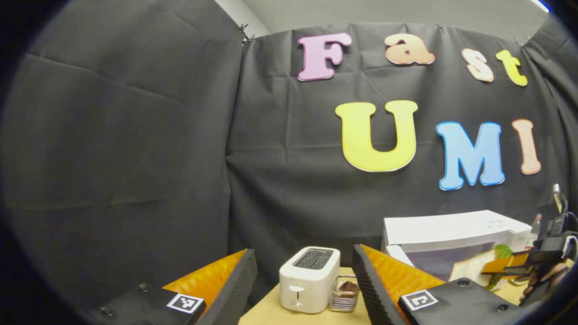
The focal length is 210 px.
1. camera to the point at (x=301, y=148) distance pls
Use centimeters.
Close to 84 cm.
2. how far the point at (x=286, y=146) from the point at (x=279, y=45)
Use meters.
Roughly 0.73 m in a straight line.
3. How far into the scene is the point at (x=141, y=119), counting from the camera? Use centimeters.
About 54 cm.
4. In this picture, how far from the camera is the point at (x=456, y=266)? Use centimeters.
31 cm or so.
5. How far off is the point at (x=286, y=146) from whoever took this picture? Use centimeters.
Its depth is about 86 cm.
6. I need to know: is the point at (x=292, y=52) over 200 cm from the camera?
no
